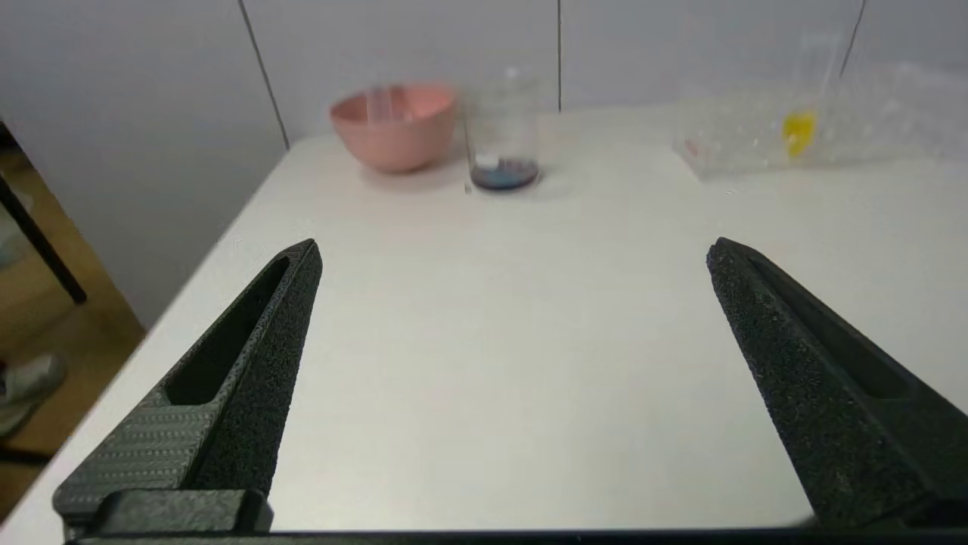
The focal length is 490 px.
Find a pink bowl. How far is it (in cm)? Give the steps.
Location: (395, 146)
Opposite edges: (335, 128), (453, 128)
Size in pixels = 453 - 335 = 118 px
True size ≈ 12.6 cm
Distance = focal length × true size / size in pixels = 490 × 12.6 / 118 = 52.3 cm
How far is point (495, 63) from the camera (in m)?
0.66
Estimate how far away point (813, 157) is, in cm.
48.6
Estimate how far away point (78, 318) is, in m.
1.57
